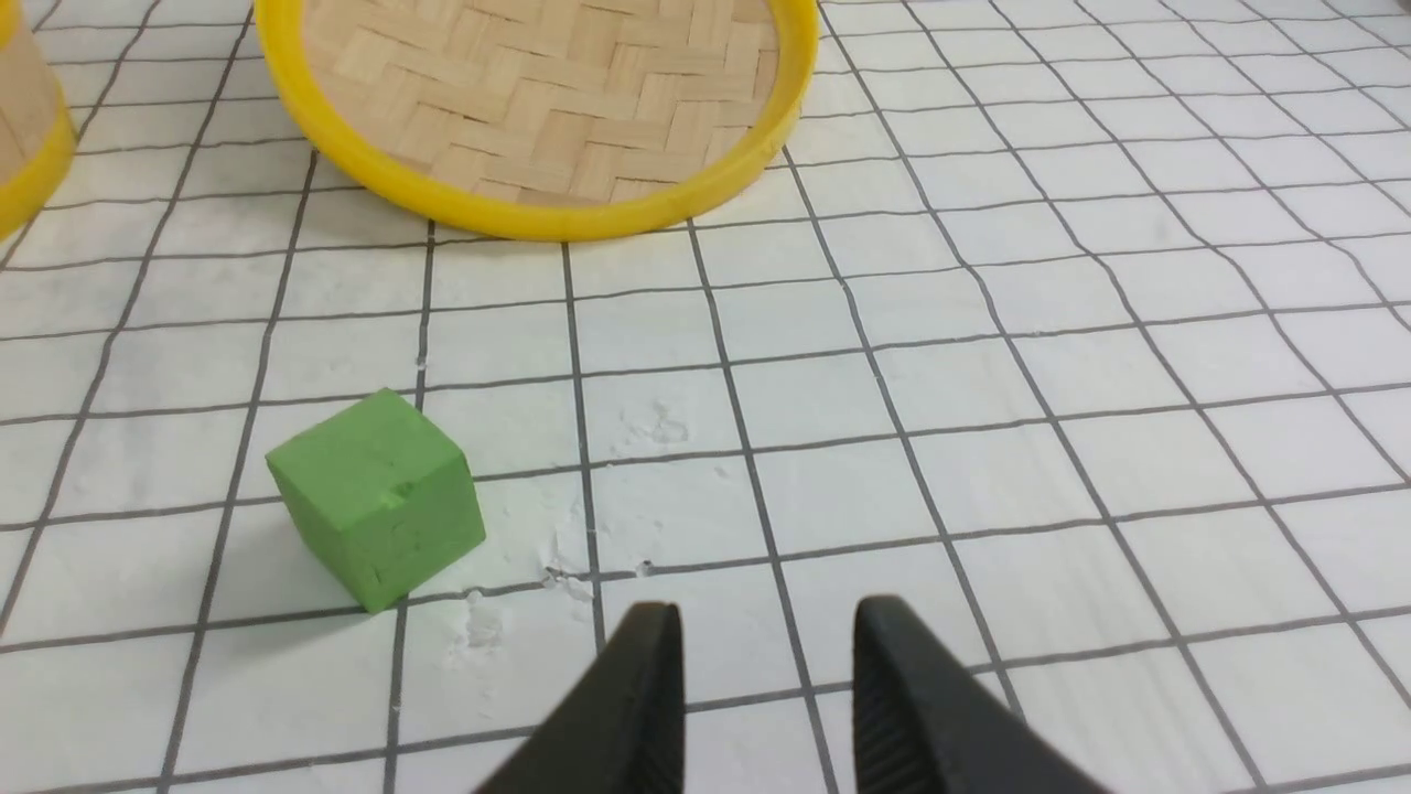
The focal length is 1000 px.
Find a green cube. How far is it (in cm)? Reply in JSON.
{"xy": [369, 472], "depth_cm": 23.6}
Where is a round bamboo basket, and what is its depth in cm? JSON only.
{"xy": [36, 130], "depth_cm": 36.8}
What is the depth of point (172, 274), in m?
0.345
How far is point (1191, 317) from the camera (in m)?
0.345
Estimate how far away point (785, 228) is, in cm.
37.7
